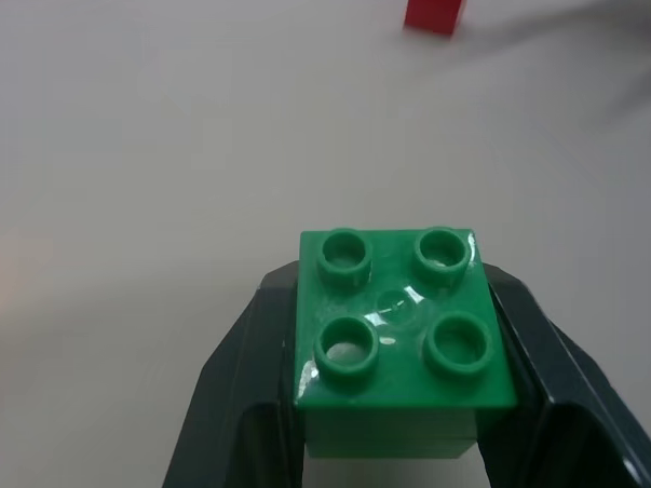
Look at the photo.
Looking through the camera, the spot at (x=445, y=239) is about 2.9 inches away.
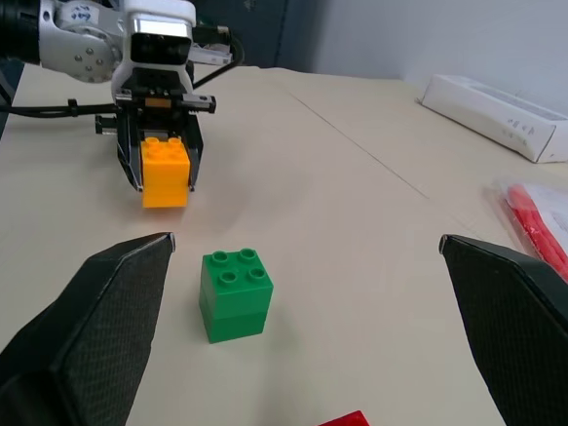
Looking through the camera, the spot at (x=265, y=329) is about 8.4 inches away.
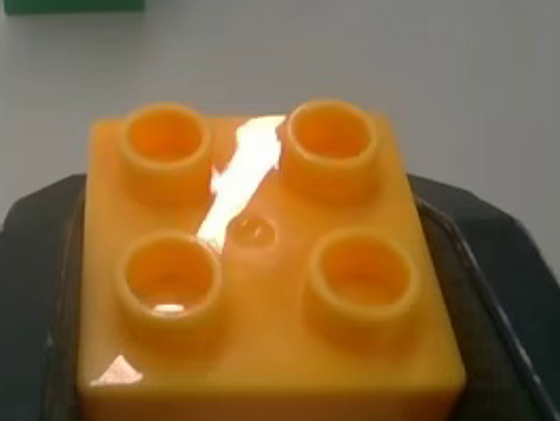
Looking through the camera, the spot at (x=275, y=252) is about 3.1 inches away.
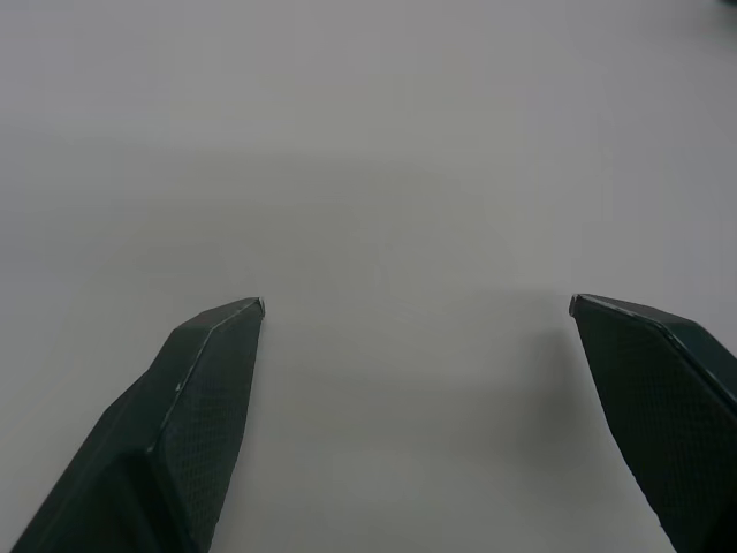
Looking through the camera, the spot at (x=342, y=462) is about 3.5 inches away.
